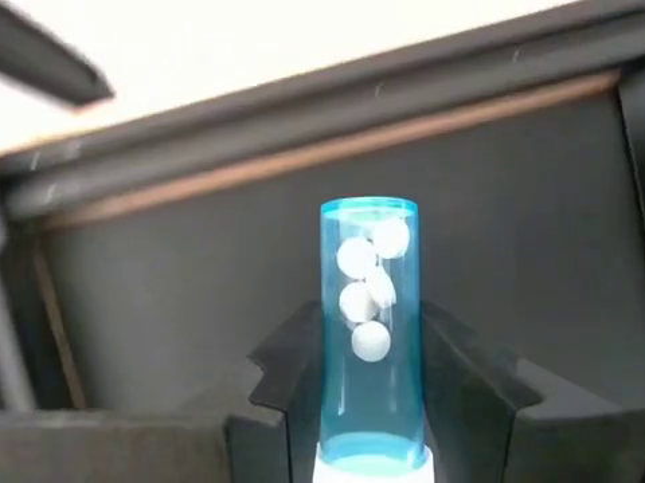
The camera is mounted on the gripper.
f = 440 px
Between the blue bottle seen at x=370, y=334 and the point at x=378, y=274, the distance is 1.3 centimetres.
Between the point at x=526, y=47 and the point at x=399, y=459, the distance is 11.6 centimetres.
Between the point at x=8, y=176 and the point at x=282, y=71, the distance is 8.7 centimetres.
Between the point at x=513, y=239 and the point at x=497, y=136, the distance is 3.4 centimetres.
Measured from the camera, the blue bottle seen at x=370, y=334 is 8.9 centimetres away.
In the comparison between the point at x=513, y=239 and the point at x=378, y=274, the closer to the camera is the point at x=378, y=274.
